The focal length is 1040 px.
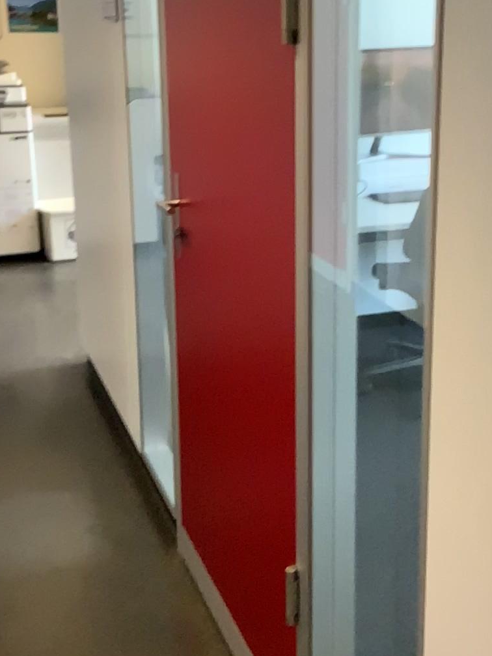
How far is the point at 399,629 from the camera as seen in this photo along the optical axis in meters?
2.70

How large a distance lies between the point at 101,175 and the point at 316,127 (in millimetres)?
1834

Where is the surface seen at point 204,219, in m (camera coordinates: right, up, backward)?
(-0.10, 0.26, -2.50)

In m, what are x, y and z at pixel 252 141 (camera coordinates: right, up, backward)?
(0.01, 0.38, -2.09)

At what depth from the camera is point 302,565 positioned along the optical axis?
6.78 ft

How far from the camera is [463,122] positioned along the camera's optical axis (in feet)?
4.18

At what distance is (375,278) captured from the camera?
1983mm

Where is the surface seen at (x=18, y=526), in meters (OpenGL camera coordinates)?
(-0.67, -0.59, -3.21)

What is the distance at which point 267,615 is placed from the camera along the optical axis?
238 centimetres

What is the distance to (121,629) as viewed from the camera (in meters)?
2.71

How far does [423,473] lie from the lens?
4.88 feet

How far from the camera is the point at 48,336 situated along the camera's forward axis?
4.80 meters

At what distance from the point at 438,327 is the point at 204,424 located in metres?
1.42

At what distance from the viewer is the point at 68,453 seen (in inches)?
145
